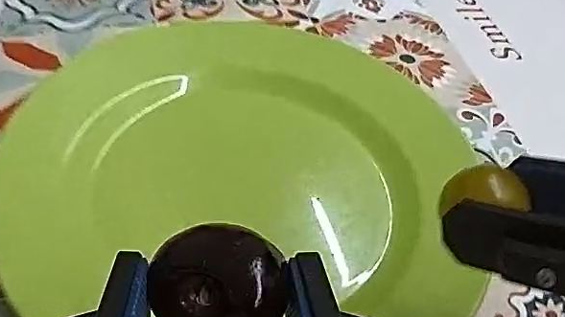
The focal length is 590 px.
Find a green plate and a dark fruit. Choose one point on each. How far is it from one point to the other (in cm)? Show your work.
Green plate: pixel (290, 136), depth ≈ 28.6 cm
Dark fruit: pixel (215, 283), depth ≈ 11.2 cm
Difference in the image plane ≈ 4.3 cm
Depth difference = 28.6 - 11.2 = 17.4 cm
Total distance = sqrt(difference in the image plane^2 + depth difference^2) = sqrt(4.3^2 + 17.4^2) = 17.9 cm
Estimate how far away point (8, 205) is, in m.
0.227
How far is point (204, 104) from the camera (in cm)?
29.8
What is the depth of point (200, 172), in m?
0.267
